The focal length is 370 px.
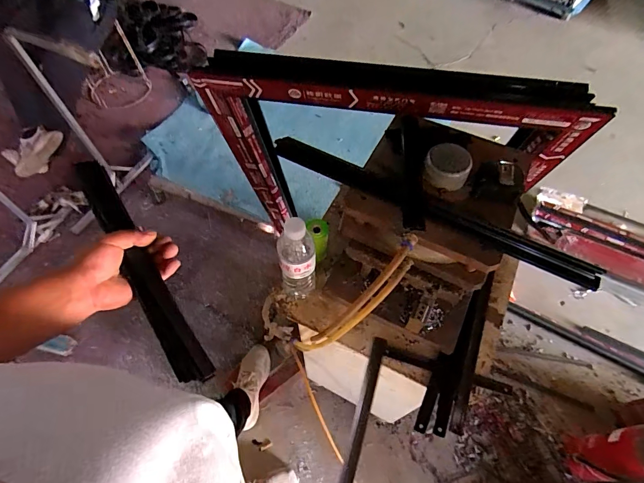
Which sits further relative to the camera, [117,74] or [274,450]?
[117,74]

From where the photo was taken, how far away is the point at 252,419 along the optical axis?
53.16 inches

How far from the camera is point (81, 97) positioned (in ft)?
7.39

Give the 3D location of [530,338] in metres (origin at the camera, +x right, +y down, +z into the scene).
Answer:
(0.864, 0.401, 1.535)

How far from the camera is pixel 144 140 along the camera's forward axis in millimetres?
2166

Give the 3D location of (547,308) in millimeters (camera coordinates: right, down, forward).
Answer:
(973, 290, 1593)

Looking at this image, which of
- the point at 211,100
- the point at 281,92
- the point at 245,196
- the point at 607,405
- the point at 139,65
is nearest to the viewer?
the point at 281,92

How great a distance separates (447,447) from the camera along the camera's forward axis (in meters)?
1.33

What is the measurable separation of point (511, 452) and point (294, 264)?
125.1cm

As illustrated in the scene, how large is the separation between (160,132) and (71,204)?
2.143 ft

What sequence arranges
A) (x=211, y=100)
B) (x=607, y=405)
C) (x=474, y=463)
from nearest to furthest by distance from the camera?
1. (x=211, y=100)
2. (x=474, y=463)
3. (x=607, y=405)

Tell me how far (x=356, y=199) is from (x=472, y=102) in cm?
24.9

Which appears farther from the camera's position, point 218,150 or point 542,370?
point 218,150

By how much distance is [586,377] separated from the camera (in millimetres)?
1450

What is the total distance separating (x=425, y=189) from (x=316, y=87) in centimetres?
24.9

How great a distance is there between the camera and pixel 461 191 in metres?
0.51

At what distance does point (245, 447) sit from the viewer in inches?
52.82

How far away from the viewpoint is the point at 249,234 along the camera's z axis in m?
1.81

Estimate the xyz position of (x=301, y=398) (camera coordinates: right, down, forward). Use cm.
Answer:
(-7.9, 60.9, 143.2)

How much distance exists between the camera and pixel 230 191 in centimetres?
194.3

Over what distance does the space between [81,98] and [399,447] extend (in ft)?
8.31

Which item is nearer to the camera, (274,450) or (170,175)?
(274,450)

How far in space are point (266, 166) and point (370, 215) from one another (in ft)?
1.50
